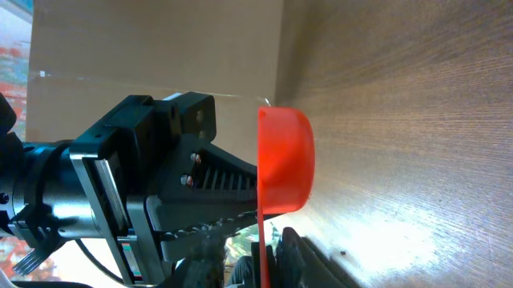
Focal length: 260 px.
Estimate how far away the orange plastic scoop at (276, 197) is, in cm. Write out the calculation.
Physical size ≈ 2.5 cm
Endpoints: (257, 197), (308, 197)
Size in the image = 308 − 257 = 51 px
Depth = focal length × physical size ÷ size in the image = 260 × 2.5 ÷ 51 = 12.7 cm
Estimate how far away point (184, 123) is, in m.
0.186
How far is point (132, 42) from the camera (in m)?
0.825
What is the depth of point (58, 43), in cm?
79.1
